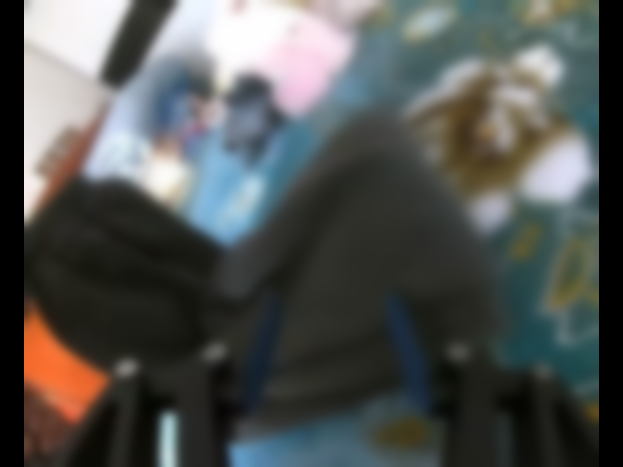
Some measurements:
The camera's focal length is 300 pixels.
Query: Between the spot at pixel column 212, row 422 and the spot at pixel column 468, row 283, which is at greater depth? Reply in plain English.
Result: Between the spot at pixel column 468, row 283 and the spot at pixel column 212, row 422, the one that lies farther from the camera is the spot at pixel column 468, row 283.
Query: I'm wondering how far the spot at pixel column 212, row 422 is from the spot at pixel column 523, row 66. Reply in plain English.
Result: Going straight from the spot at pixel column 523, row 66 to the spot at pixel column 212, row 422 covers 25.4 cm.
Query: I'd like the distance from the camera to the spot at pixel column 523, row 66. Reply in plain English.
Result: The range from the camera to the spot at pixel column 523, row 66 is 14.9 cm.
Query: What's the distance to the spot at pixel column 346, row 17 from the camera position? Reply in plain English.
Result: The picture puts the spot at pixel column 346, row 17 at a depth of 36.1 cm.
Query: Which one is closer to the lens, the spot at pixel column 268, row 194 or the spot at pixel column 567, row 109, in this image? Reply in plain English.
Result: Looking at the spot at pixel column 268, row 194 and the spot at pixel column 567, row 109, the camera sits closer to the spot at pixel column 567, row 109.
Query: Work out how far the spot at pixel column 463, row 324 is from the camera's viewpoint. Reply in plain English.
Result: From the lens, the spot at pixel column 463, row 324 is about 12.1 cm away.
